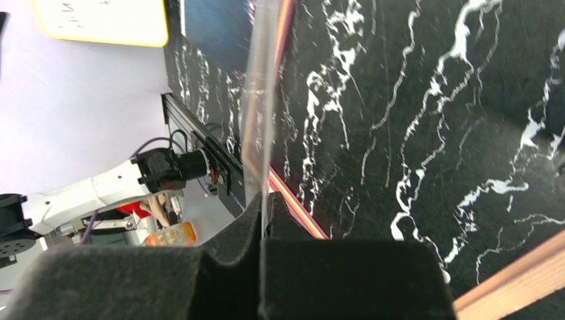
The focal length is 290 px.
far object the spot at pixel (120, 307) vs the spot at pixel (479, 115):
spot at pixel (479, 115)
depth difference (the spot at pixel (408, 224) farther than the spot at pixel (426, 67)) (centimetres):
4.9
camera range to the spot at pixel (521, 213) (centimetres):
18.7
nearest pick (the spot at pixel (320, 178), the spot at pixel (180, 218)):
spot at pixel (320, 178)
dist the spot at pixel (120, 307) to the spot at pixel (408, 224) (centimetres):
27.0
